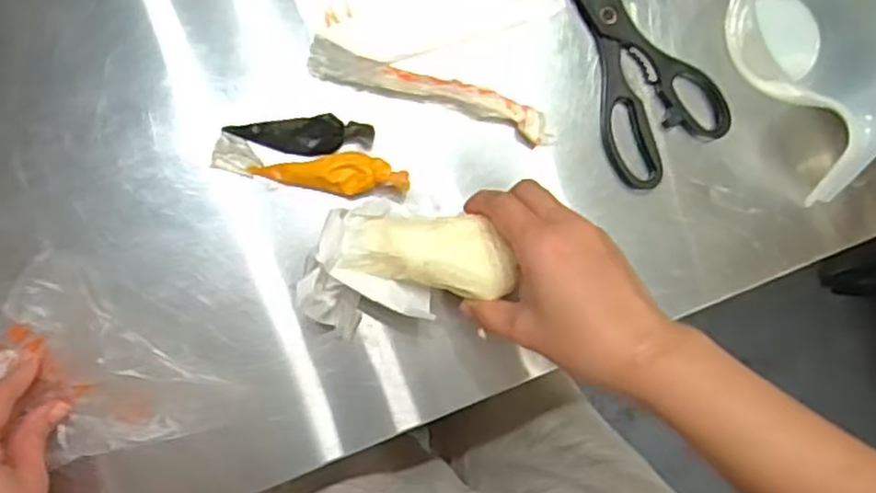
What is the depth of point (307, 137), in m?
0.448
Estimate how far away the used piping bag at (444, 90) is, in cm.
46.9
